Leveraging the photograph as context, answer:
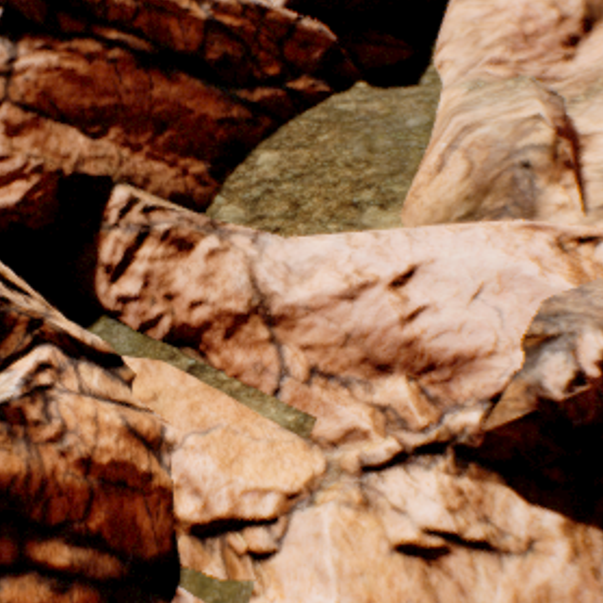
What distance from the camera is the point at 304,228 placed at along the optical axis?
1937 cm

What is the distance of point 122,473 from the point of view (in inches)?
508

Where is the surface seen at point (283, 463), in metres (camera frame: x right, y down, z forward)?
(-0.47, 3.26, 14.27)

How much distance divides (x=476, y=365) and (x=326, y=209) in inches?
280

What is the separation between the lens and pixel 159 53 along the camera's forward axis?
20.7 metres

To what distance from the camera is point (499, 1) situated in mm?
23944

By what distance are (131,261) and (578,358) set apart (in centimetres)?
1031

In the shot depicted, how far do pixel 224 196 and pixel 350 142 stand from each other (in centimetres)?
413

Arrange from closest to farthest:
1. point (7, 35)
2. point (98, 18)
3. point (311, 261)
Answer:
point (311, 261) → point (7, 35) → point (98, 18)

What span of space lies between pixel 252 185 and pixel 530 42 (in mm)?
9661

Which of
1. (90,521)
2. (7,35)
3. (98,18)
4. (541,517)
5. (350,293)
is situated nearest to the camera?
(90,521)

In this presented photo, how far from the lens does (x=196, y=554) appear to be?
43.8 feet

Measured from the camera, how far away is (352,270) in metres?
16.6

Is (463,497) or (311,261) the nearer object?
(463,497)

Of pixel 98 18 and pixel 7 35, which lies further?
pixel 98 18

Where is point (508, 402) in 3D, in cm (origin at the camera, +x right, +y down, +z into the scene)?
(359, 183, 1377)

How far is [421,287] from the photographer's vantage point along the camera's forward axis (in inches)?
616

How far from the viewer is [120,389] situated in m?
15.1

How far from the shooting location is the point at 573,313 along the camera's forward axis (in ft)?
45.8

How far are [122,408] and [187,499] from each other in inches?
89.5

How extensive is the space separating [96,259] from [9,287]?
3.02 m

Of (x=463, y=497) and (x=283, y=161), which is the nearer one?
(x=463, y=497)

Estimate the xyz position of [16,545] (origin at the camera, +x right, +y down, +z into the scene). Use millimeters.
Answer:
(-4578, 3936, 10499)
